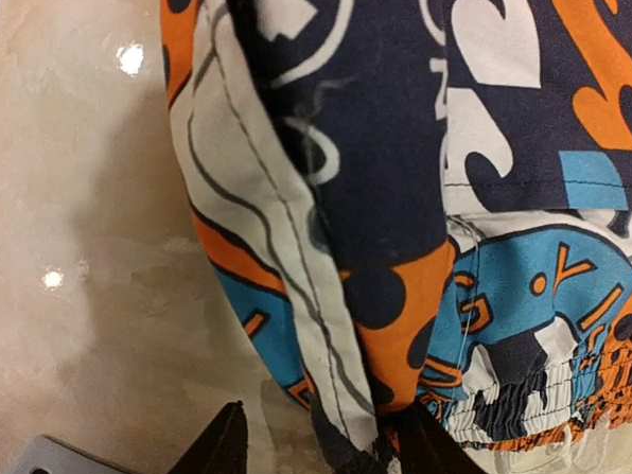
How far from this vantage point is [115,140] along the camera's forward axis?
0.090 metres

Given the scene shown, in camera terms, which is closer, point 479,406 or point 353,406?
point 353,406

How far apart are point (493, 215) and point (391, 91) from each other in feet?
0.198

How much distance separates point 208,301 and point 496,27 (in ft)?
0.397

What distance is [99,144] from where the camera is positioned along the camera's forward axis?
0.295 ft

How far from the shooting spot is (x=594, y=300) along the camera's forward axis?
99 mm

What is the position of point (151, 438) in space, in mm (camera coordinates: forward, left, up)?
(114, 63, -77)

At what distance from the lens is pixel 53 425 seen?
0.110 metres

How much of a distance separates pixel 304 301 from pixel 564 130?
94 millimetres

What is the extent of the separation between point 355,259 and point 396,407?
42 mm

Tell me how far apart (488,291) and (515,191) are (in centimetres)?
3.0

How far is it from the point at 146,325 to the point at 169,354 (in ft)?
0.040

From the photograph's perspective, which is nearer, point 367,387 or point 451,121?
point 367,387

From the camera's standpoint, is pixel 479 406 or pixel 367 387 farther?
pixel 479 406

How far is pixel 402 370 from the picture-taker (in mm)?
73

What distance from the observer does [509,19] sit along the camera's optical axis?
8.7 cm

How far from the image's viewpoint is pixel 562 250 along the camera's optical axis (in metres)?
0.094

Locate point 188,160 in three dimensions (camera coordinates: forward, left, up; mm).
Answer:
(68, 25, 15)

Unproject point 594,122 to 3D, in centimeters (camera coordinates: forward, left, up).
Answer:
(9.0, -9.1, 3.7)

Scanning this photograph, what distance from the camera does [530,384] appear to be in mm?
108

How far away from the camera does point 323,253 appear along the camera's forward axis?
6.3 centimetres
